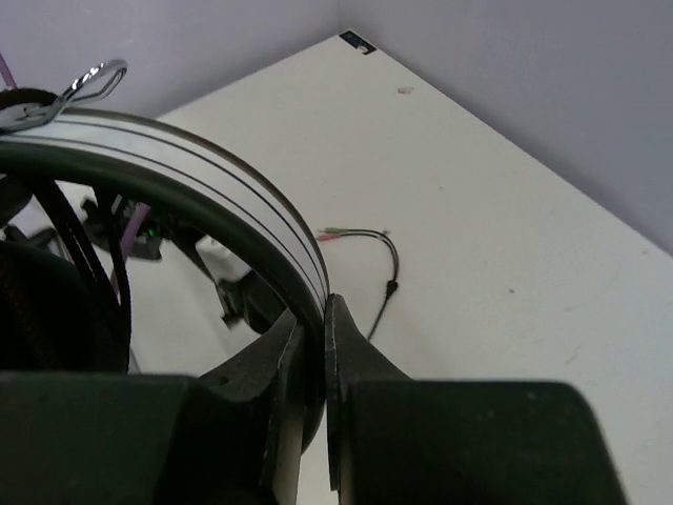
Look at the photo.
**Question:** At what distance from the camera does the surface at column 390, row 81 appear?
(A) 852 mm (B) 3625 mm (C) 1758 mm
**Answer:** A

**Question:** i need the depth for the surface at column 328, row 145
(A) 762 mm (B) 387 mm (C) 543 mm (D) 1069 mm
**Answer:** A

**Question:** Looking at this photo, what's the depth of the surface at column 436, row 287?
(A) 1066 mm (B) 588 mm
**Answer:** B

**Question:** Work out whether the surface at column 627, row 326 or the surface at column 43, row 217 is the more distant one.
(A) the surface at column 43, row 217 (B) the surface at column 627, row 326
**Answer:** A

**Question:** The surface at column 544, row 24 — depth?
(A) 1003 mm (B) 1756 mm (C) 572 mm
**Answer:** C

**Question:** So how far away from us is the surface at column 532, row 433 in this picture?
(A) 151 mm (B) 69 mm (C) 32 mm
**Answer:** C

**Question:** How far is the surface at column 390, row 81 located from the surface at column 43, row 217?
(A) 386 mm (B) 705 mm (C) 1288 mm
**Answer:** B

